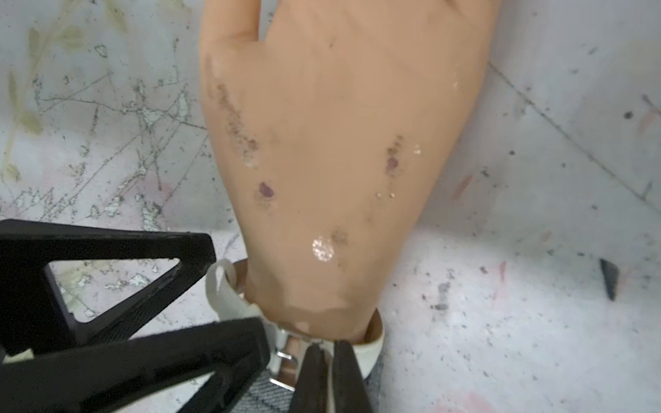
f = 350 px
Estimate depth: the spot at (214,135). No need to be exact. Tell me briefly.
I'd say 0.11 m.
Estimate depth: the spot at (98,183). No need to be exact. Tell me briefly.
I'd say 0.22 m.
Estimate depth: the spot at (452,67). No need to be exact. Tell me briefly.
I'd say 0.09 m.
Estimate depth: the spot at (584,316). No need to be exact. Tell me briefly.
I'd say 0.12 m.
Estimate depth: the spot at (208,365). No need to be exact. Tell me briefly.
I'd say 0.10 m.
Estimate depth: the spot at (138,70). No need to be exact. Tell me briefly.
I'd say 0.18 m.
